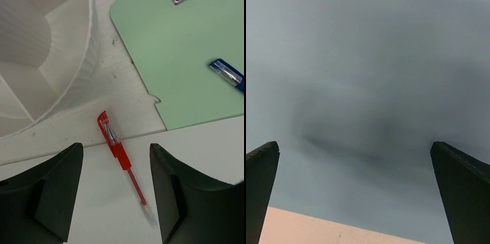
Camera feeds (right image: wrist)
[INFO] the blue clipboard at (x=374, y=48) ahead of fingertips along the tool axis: 34 mm
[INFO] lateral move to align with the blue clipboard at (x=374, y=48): 11 mm to the right
